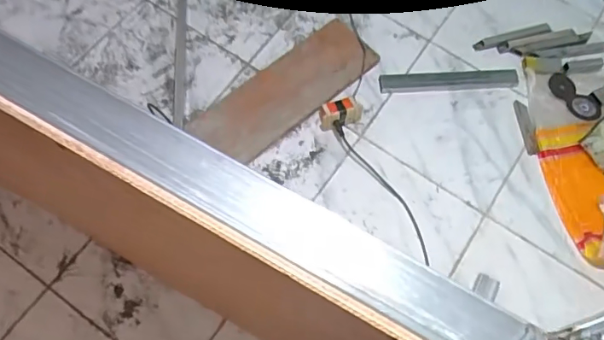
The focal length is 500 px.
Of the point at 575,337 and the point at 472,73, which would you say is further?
the point at 472,73

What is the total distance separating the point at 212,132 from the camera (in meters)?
1.31

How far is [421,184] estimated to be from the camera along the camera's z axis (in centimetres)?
128.4

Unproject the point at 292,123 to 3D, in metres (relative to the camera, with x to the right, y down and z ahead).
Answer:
(-0.026, -0.124, 1.334)

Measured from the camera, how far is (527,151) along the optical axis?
1.31 meters

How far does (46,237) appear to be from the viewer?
1.21 metres

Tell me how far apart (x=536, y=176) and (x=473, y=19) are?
0.49m

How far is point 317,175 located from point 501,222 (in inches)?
18.72

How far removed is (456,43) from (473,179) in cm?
40.6

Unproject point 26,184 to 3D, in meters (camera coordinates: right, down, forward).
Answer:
(-0.687, 0.037, 1.245)

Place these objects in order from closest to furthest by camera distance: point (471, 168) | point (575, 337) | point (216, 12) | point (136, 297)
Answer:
point (575, 337), point (136, 297), point (471, 168), point (216, 12)

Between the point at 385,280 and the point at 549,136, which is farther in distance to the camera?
the point at 549,136

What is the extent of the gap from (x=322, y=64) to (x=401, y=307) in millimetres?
1074

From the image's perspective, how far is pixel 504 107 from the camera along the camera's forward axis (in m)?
1.36

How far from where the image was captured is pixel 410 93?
54.04 inches

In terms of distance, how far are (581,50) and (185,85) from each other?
1111mm

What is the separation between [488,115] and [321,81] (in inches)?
18.16

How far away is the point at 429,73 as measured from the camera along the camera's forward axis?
139.1 centimetres

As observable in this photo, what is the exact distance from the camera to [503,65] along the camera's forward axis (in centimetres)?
139.3

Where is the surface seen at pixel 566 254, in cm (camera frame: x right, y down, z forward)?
(65.1, 20.7, 122.5)

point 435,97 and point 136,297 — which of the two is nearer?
point 136,297

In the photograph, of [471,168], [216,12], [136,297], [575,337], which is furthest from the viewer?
[216,12]

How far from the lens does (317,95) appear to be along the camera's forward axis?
1.35 m
